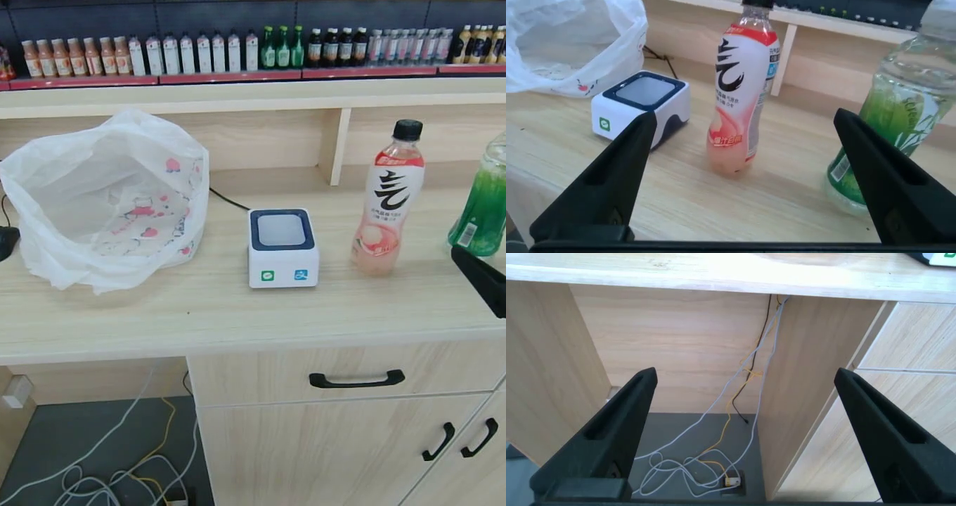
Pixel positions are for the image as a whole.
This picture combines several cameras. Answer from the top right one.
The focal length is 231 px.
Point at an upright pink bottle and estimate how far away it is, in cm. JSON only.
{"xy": [741, 105], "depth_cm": 24.5}
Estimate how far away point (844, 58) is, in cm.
53.7
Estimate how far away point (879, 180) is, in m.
0.085
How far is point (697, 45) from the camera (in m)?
0.660
